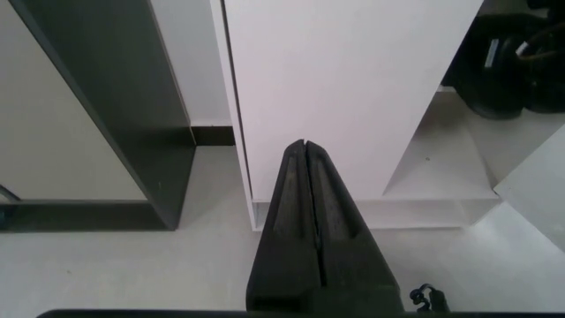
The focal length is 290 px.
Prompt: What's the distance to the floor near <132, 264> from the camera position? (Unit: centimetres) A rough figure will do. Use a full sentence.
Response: The camera's distance to the floor near <132, 264> comes out to 56 cm.

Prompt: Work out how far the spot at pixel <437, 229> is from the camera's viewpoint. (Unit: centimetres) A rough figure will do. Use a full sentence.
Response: The spot at pixel <437, 229> lies at roughly 60 cm from the camera.

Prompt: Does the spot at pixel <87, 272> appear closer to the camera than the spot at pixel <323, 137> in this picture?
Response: no

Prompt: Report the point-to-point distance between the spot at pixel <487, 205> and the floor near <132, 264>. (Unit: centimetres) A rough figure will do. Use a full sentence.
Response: Taking depth into account, the spot at pixel <487, 205> and the floor near <132, 264> are 69 cm apart.

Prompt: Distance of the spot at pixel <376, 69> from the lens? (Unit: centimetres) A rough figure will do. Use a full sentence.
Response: The range from the camera to the spot at pixel <376, 69> is 31 cm.

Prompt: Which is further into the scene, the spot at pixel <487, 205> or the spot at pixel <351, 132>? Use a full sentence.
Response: Checking the spot at pixel <487, 205> against the spot at pixel <351, 132>, the farther from the camera turns out to be the spot at pixel <487, 205>.

